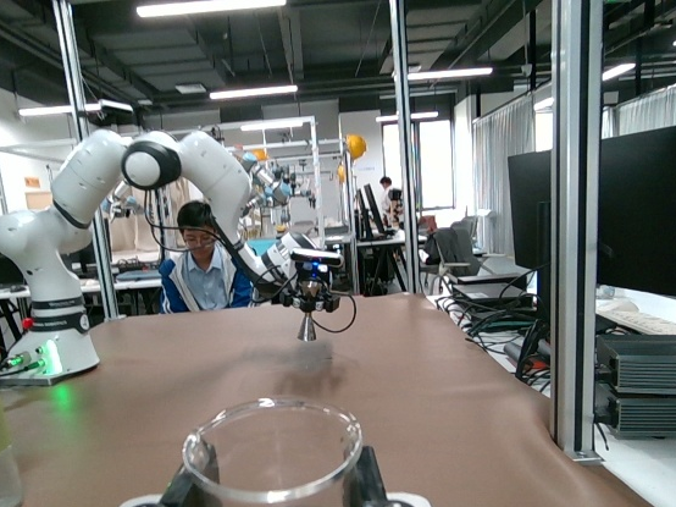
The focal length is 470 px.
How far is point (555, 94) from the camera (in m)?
0.547
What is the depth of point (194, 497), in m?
0.131
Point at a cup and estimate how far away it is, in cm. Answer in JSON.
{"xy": [271, 463], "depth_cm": 16.2}
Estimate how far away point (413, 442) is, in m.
0.693
